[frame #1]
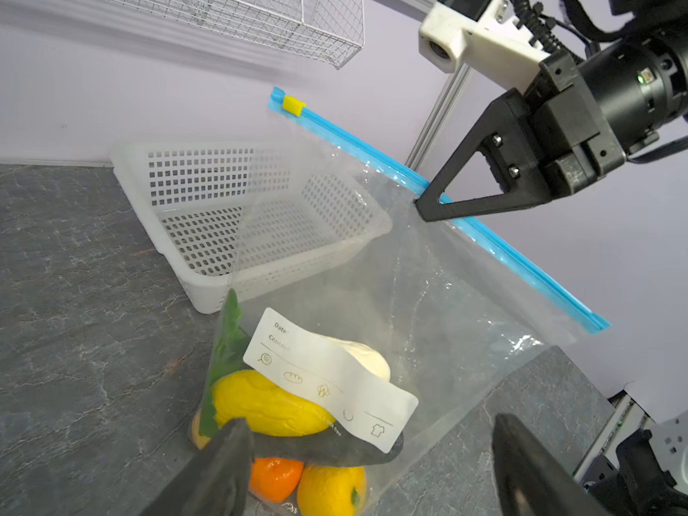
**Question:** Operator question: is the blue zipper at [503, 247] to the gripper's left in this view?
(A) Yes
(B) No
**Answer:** B

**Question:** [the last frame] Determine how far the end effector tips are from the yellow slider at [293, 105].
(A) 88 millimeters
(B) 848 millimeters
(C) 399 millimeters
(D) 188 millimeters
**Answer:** D

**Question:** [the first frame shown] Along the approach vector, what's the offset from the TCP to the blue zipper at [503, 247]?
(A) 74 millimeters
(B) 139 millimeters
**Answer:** B

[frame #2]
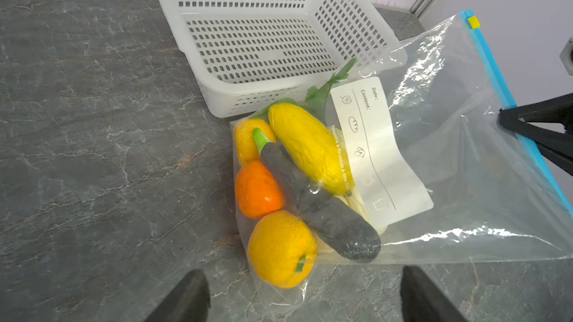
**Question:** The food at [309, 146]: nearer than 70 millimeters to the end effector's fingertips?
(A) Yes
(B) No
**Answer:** B

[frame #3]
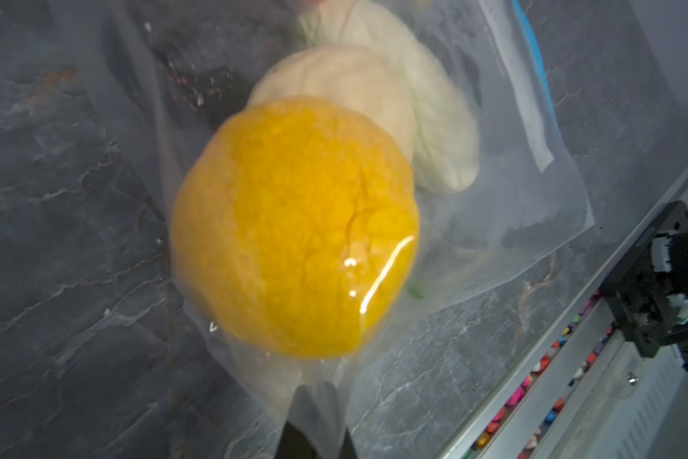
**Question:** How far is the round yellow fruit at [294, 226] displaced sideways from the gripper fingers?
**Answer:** 3 millimeters left.

